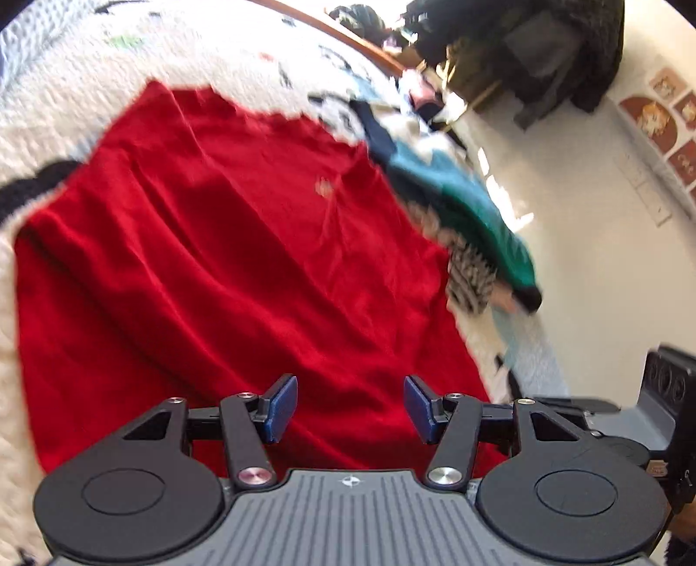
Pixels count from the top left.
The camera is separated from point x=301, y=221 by 0.277 metres.
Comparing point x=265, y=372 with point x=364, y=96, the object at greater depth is point x=364, y=96.
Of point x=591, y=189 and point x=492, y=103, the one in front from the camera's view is point x=591, y=189.
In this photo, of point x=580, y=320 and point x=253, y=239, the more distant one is point x=580, y=320.
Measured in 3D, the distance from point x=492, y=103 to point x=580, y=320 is 1.133 metres.
